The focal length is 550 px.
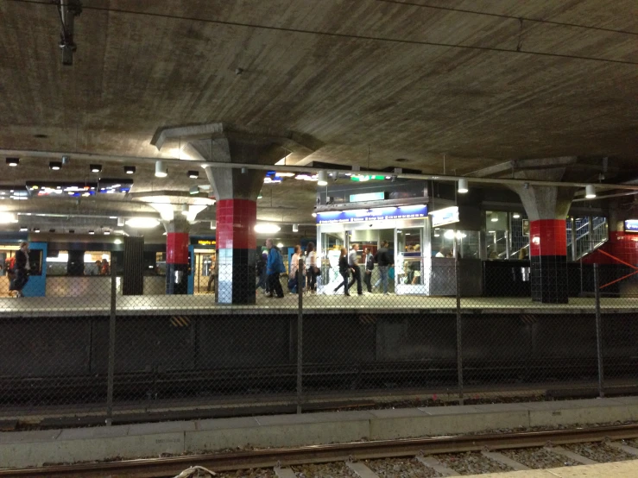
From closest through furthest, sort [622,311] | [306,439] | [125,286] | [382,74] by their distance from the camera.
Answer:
1. [306,439]
2. [382,74]
3. [622,311]
4. [125,286]

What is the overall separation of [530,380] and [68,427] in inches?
314

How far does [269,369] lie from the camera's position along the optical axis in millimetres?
9484

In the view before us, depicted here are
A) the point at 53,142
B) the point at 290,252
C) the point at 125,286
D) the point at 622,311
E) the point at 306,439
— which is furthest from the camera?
the point at 290,252

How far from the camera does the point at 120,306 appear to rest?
35.3ft

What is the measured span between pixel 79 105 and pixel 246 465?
922 centimetres

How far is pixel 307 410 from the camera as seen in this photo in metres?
7.82

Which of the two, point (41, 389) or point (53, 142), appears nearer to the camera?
point (41, 389)

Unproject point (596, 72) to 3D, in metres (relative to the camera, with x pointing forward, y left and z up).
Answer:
(9.70, -4.88, 2.93)

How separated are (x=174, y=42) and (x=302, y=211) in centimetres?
2174

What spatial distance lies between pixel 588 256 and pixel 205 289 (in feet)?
53.6

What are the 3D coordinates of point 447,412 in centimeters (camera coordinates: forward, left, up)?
(704, -165, -223)

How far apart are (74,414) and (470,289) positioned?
14.6m

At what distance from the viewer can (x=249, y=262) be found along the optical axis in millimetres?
14242

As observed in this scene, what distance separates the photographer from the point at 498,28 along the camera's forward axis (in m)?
7.97

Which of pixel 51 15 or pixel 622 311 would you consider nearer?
pixel 51 15

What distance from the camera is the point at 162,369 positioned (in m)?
9.30

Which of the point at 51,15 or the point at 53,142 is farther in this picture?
the point at 53,142

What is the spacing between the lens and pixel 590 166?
16844 mm

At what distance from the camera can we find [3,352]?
871 cm

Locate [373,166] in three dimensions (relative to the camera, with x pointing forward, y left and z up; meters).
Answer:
(18.22, -1.80, 2.41)

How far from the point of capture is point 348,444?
19.9 feet

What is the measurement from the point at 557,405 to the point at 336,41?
6.17 meters
